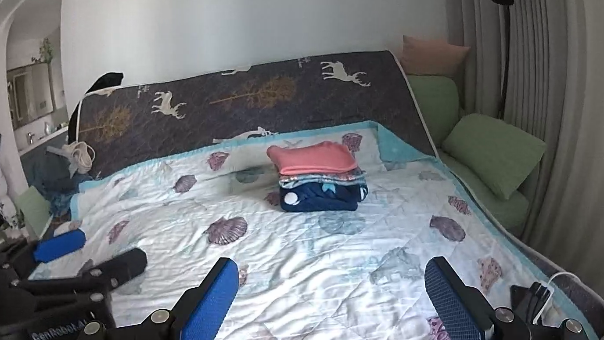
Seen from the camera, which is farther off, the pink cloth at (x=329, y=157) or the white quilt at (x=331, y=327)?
The pink cloth is the farther one.
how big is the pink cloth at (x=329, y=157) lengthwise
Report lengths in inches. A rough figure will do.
It measures roughly 8 inches.
